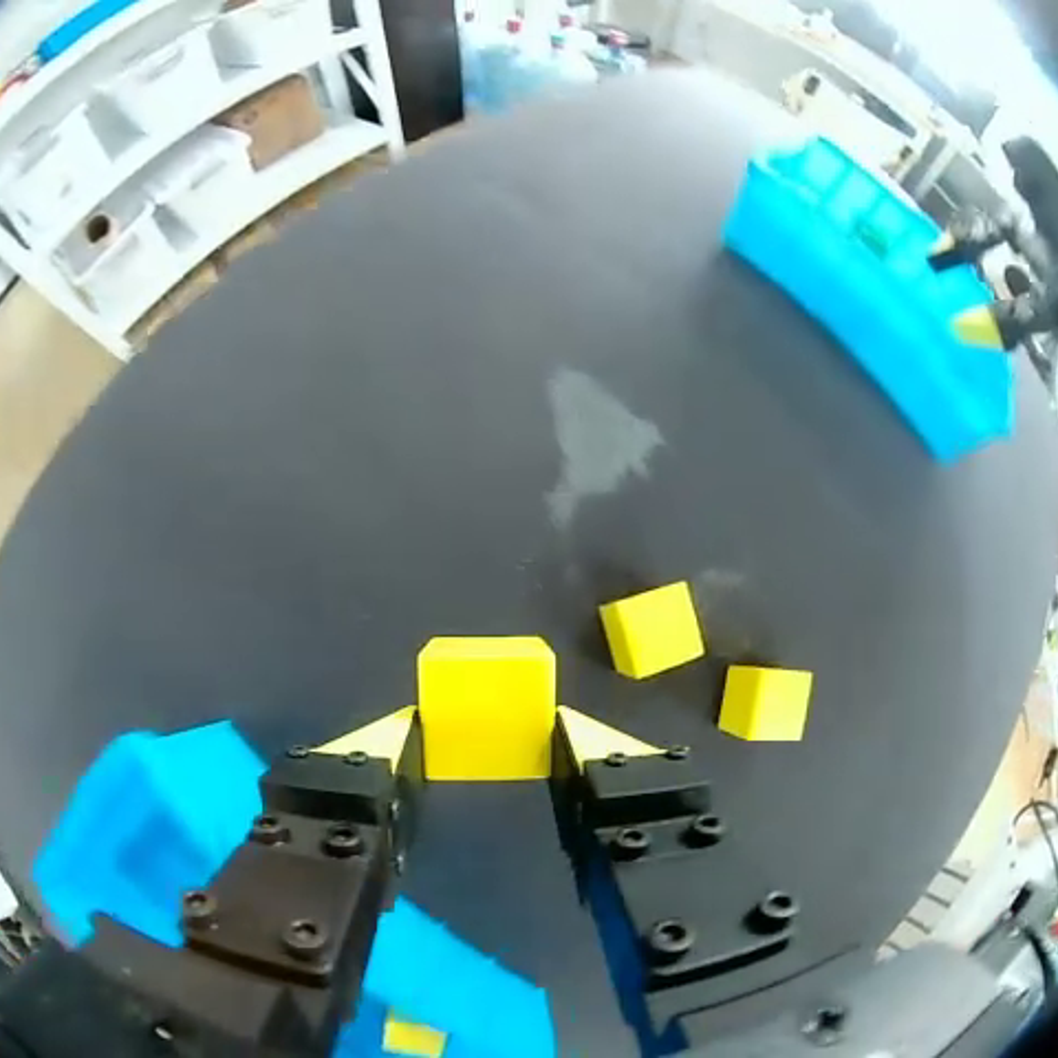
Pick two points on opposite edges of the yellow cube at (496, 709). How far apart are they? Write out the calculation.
Physical size: about 3.3 cm
Endpoints: (417, 709), (558, 709)
Size in the image = 558 - 417 = 141 px
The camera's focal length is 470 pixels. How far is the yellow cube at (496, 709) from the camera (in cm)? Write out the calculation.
Distance = focal length * physical size / size in the image = 470 * 3.3 / 141 = 11.0 cm
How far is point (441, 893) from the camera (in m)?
0.169
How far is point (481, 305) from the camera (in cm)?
22.0
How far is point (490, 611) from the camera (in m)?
0.192
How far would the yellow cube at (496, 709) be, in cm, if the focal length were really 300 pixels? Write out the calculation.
Distance = focal length * physical size / size in the image = 300 * 3.3 / 141 = 7.0 cm
